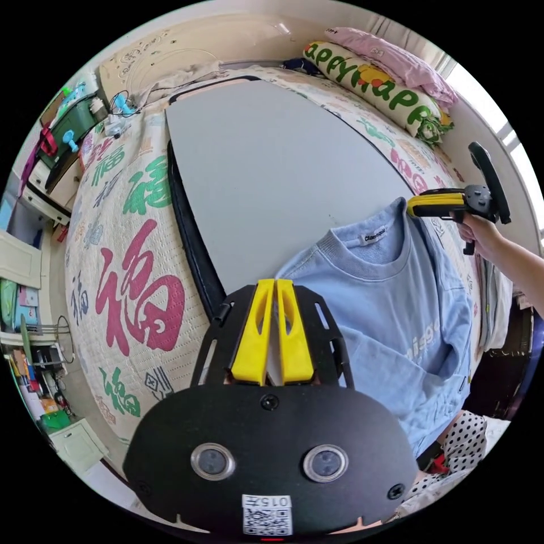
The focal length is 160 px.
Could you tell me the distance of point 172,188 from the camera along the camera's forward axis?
217 millimetres

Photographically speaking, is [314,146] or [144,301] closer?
[144,301]

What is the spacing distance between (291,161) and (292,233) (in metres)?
0.153

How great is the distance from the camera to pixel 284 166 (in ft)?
0.777

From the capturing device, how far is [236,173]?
0.226 meters

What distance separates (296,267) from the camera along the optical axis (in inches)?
7.56

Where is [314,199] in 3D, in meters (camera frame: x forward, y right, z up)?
(0.226, 0.061, 0.119)

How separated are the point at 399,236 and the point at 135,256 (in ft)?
1.437

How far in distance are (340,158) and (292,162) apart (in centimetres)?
11.2

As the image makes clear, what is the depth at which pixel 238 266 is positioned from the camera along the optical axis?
0.194 metres

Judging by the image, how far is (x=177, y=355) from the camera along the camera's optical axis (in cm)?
17.6

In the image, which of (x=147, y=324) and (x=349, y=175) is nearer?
(x=147, y=324)

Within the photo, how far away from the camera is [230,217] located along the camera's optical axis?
0.207 metres

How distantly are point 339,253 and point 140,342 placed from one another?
0.311 metres

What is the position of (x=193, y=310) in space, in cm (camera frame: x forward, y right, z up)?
(19.1, -10.8, -4.4)

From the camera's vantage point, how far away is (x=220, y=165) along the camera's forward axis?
0.747ft

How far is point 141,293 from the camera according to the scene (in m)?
0.189

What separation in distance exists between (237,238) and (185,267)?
0.084 m

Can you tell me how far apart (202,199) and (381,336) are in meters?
0.327

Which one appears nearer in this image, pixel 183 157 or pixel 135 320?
pixel 135 320

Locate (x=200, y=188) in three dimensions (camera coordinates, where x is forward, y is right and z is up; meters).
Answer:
(0.214, -0.119, 0.140)
